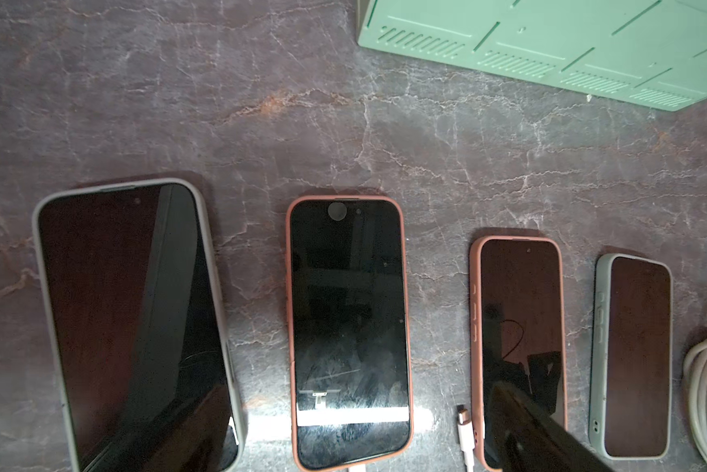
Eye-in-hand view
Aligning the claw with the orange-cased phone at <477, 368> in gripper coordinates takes 3.2 inches to the right and 2.7 inches down.
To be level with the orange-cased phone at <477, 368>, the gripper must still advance 2.7 inches.
